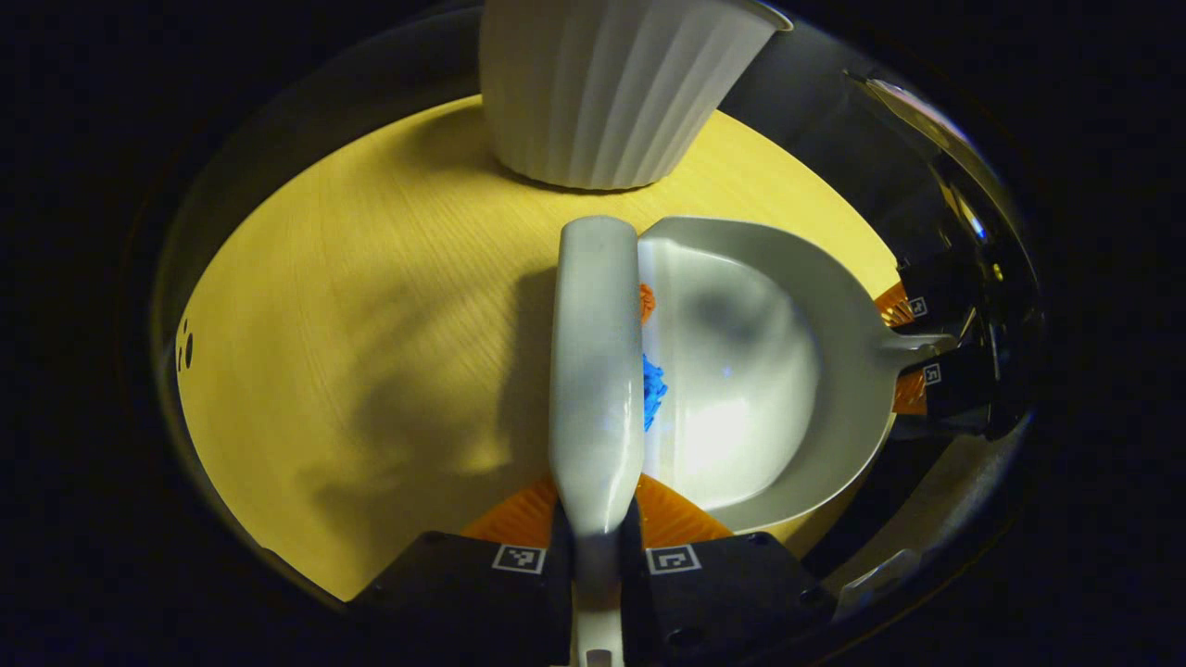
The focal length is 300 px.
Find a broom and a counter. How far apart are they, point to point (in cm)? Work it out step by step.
Broom: pixel (597, 362), depth ≈ 10.2 cm
Counter: pixel (371, 324), depth ≈ 15.6 cm
Gap in the image plane ≈ 14.9 cm
Depth gap = 15.6 − 10.2 = 5.4 cm
Total distance = √(gap in the image plane² + depth gap²) = √(14.9² + 5.4²) = 15.8 cm
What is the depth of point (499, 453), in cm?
14.9
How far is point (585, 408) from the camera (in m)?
0.10
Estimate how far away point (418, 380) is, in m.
0.15
